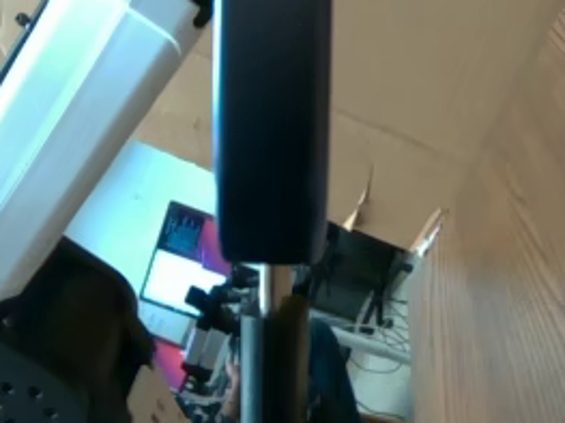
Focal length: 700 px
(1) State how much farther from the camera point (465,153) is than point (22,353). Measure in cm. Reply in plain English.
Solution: The difference in camera distance, point (465,153) minus point (22,353), is 56.5 cm.
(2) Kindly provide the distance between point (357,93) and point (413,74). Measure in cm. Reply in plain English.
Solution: The straight-line distance between point (357,93) and point (413,74) is 7.3 cm.
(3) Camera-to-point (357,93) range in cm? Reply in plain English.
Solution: Point (357,93) has a depth from the camera of 87.5 cm.
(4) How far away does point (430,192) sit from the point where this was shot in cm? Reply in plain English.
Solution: The estimated depth of point (430,192) from the camera is 92.2 cm.
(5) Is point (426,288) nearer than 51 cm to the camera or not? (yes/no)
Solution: no
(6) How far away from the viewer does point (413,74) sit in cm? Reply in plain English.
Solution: The estimated depth of point (413,74) from the camera is 85.3 cm.
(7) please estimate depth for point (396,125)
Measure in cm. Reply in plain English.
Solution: The photo places point (396,125) at a depth of 88.8 cm.
